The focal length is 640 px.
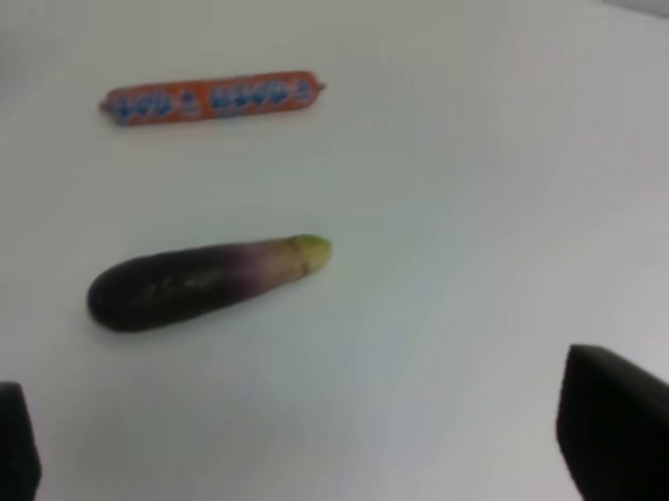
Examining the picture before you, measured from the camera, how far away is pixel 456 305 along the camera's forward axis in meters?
0.43

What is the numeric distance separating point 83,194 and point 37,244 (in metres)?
0.05

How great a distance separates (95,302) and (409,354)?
199 millimetres

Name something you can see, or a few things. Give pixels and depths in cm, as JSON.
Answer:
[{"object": "red sausage stick", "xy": [208, 97], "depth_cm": 50.5}, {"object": "aubergine", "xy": [204, 282], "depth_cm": 40.0}]

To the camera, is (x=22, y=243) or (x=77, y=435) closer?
(x=77, y=435)

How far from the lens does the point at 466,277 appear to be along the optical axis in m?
0.44

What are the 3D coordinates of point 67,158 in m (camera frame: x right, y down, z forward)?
(-0.212, -0.082, 0.503)

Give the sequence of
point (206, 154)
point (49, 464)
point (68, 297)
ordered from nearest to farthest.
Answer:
point (49, 464)
point (68, 297)
point (206, 154)

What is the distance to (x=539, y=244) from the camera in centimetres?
45.5

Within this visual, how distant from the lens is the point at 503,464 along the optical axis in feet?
1.22

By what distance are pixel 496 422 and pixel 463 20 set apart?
1.232 ft

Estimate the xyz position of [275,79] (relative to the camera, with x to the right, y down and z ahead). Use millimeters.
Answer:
(-51, -145, 508)

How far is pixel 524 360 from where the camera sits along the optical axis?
1.337ft

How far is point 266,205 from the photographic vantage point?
477mm

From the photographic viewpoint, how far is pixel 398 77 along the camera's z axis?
1.801 ft

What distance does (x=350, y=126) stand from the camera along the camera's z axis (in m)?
0.52

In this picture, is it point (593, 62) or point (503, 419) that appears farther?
point (593, 62)

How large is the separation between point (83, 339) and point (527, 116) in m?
0.37
